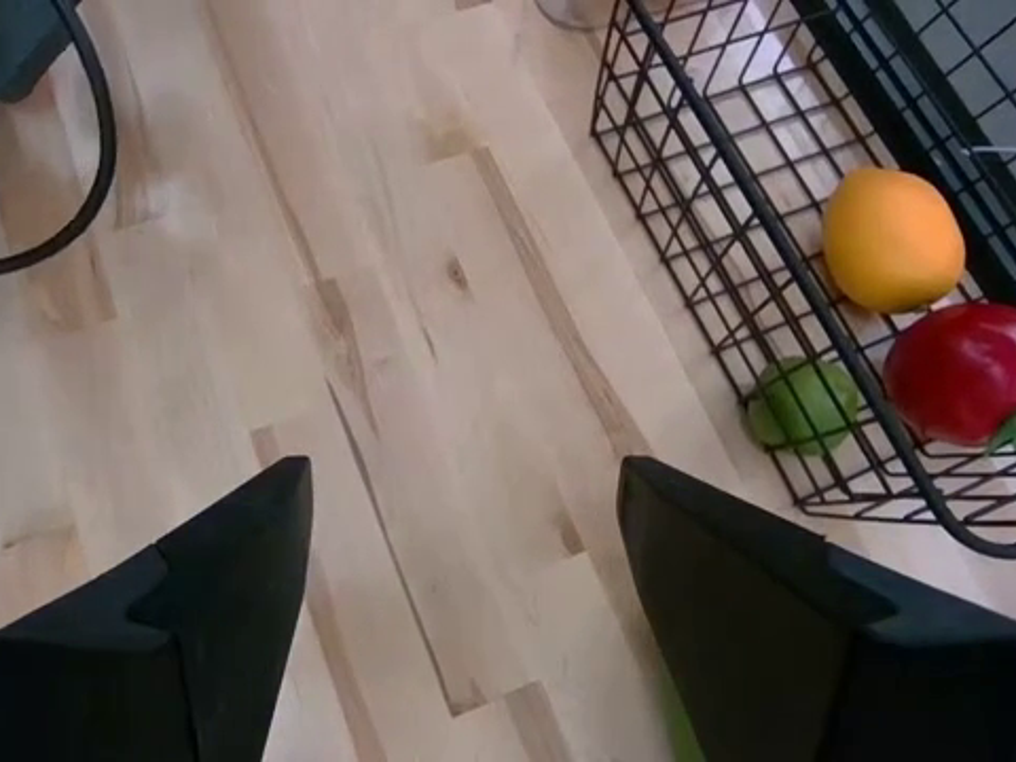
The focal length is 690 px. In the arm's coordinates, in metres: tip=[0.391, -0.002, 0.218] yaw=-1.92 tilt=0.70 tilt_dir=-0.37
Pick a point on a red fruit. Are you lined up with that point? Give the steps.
Red fruit: pixel (978, 360)
Spot straight below the gripper: (431, 573)
Gap right in the picture ≈ 0.244 m
Gap up in the picture ≈ 0.087 m
Picture right, in the arm's axes = (cos(yaw), sin(yaw)) = (cos(-1.92), sin(-1.92)) = (-0.342, -0.940)
Picture up, in the arm's axes = (-sin(yaw), cos(yaw)) = (0.940, -0.342)
Move = gap right × picture right + gap up × picture up = 0.244 × (-0.342, -0.940) + 0.087 × (0.940, -0.342) = (-0.002, -0.259) m
New position = tip + move = (0.391, -0.002) + (-0.002, -0.259) = (0.389, -0.261) m
Distance to move = √((-0.002)² + (-0.259)²) = 0.259 m
Lined up (within 0.02 m)? 0.259 ≥ 0.02, so no
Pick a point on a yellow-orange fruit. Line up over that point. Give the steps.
Yellow-orange fruit: pixel (894, 233)
Spot straight below the gripper: (431, 573)
Gap right in the picture ≈ 0.224 m
Gap up in the picture ≈ 0.155 m
Picture right, in the arm's axes = (cos(yaw), sin(yaw)) = (cos(-1.92), sin(-1.92)) = (-0.342, -0.940)
Picture up, in the arm's axes = (-sin(yaw), cos(yaw)) = (0.940, -0.342)
Move = gap right × picture right + gap up × picture up = 0.224 × (-0.342, -0.940) + 0.155 × (0.940, -0.342) = (0.069, -0.264) m
New position = tip + move = (0.391, -0.002) + (0.069, -0.264) = (0.460, -0.266) m
Distance to move = √(0.069² + (-0.264)²) = 0.273 m
Already lined up (within 0.02 m)? 0.273 ≥ 0.02, so no
